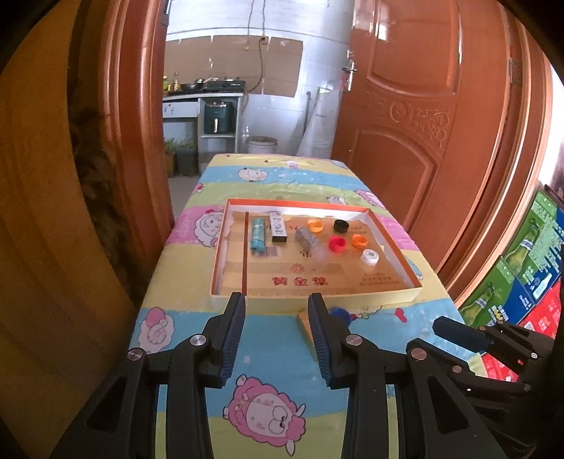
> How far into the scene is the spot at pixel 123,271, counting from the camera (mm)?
226
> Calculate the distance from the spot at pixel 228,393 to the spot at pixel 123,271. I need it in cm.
19.4
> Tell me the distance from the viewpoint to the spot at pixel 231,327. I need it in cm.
9.1
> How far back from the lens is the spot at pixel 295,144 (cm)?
216.9
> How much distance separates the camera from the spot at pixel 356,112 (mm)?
902
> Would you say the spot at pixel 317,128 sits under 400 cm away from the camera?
yes
